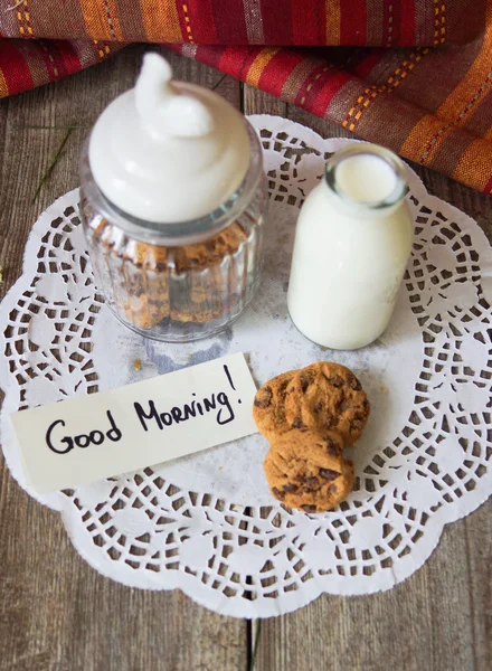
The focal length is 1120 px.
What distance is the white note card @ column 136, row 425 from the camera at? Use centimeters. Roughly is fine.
around 64 centimeters
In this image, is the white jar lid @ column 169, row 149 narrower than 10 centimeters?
yes
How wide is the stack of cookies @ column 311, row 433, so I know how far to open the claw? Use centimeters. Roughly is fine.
around 6 centimeters
